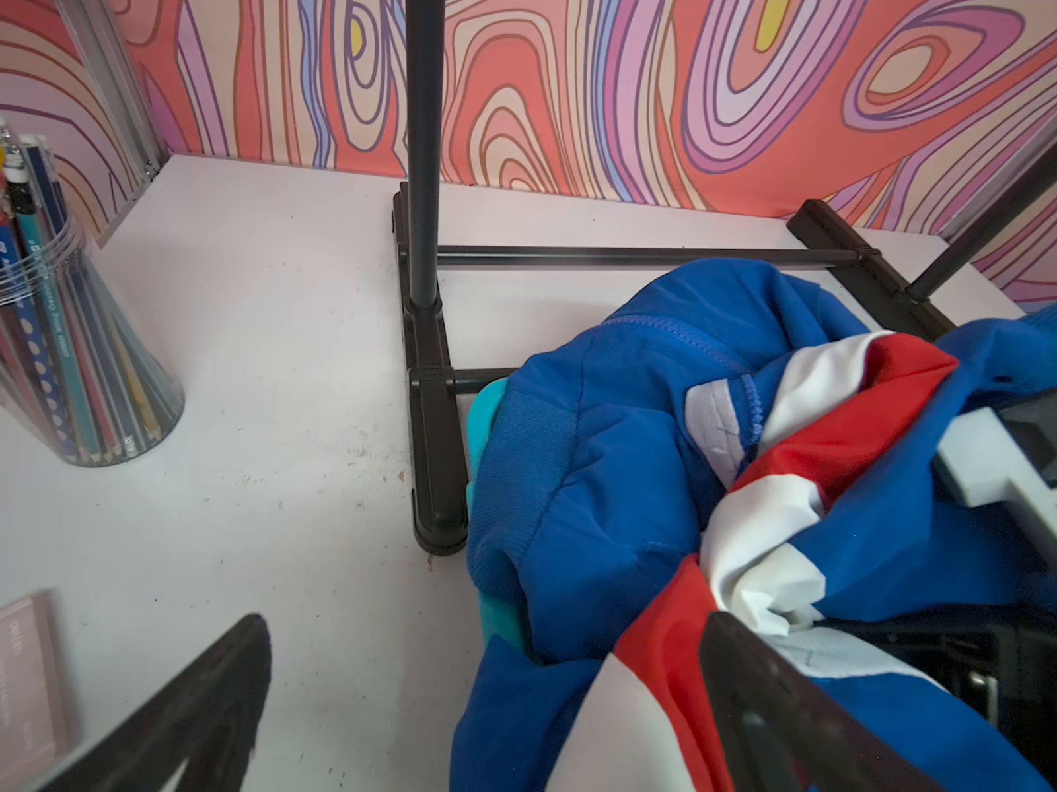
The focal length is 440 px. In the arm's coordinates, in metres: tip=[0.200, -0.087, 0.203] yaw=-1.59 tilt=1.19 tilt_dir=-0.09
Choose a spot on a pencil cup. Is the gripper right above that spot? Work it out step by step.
Pencil cup: at (19, 307)
Going straight down, the gripper lands at: (421, 736)
Gap right in the image ≈ -0.217 m
Gap up in the image ≈ 0.147 m
Image right, in the arm's axes = (cos(yaw), sin(yaw)) = (cos(-1.59), sin(-1.59)) = (-0.019, -1.000)
Image up, in the arm's axes = (-sin(yaw), cos(yaw)) = (1.000, -0.019)
Move = gap right · image right + gap up · image up = -0.217 · (-0.019, -1.000) + 0.147 · (1.000, -0.019) = (0.151, 0.214) m
New position = tip + move = (0.200, -0.087) + (0.151, 0.214) = (0.351, 0.127) m
Distance to move = √(0.151² + 0.214²) = 0.262 m
Lined up (within 0.02 m)? 0.262 ≥ 0.02, so no
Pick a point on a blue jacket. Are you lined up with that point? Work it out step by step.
Blue jacket: at (600, 445)
Going straight down, the gripper lands at: (421, 736)
Gap right in the image ≈ 0.060 m
Gap up in the image ≈ 0.085 m
Image right, in the arm's axes = (cos(yaw), sin(yaw)) = (cos(-1.59), sin(-1.59)) = (-0.019, -1.000)
Image up, in the arm's axes = (-sin(yaw), cos(yaw)) = (1.000, -0.019)
Move = gap right · image right + gap up · image up = 0.060 · (-0.019, -1.000) + 0.085 · (1.000, -0.019) = (0.084, -0.062) m
New position = tip + move = (0.200, -0.087) + (0.084, -0.062) = (0.284, -0.149) m
Distance to move = √(0.084² + (-0.062)²) = 0.104 m
Lined up (within 0.02 m)? 0.104 ≥ 0.02, so no
